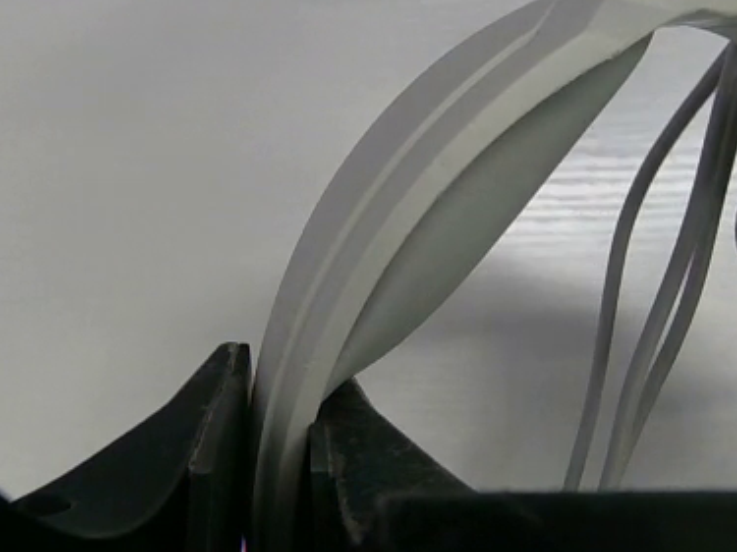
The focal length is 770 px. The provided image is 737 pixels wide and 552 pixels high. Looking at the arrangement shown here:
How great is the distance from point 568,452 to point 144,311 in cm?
16.6

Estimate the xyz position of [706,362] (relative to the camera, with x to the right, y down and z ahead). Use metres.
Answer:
(0.124, 0.032, 0.293)

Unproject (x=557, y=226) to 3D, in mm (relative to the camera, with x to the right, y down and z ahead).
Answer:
(71, -19, 298)

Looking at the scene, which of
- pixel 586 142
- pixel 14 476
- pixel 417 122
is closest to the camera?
pixel 417 122

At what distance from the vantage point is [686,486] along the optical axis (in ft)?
0.943

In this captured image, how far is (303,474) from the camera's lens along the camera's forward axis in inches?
4.32

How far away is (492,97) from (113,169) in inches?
8.63

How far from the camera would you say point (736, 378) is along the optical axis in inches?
11.54

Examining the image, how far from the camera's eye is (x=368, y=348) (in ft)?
0.393

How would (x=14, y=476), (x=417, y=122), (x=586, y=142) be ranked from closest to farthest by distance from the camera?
1. (x=417, y=122)
2. (x=14, y=476)
3. (x=586, y=142)

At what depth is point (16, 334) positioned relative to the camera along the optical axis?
0.933 ft

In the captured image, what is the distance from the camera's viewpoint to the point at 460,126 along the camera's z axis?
109 millimetres

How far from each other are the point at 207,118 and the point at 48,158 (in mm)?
65

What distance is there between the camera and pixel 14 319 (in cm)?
28.5

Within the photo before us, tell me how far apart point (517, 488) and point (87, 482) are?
229 mm

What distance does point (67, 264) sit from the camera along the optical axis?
28.9cm

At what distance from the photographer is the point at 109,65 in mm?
299

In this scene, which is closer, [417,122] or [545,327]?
[417,122]

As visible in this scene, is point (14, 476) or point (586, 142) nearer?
point (14, 476)

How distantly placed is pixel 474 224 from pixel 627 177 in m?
0.198

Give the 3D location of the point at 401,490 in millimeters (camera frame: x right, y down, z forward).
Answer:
(3, 22, 79)

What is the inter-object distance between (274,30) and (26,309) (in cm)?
14.6

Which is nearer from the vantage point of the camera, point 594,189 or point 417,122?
point 417,122
